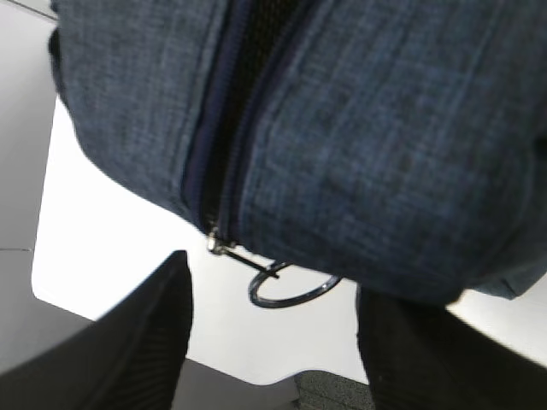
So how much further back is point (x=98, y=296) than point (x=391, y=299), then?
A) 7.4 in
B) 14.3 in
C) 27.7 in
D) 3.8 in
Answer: B
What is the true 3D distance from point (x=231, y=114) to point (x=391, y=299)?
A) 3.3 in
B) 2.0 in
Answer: B
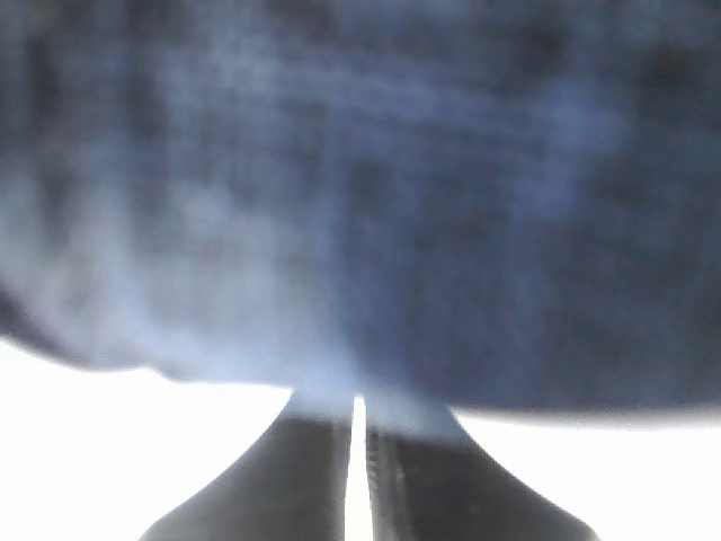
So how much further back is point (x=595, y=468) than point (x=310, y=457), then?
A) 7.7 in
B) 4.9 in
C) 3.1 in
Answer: C
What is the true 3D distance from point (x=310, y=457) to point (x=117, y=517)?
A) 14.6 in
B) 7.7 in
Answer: B
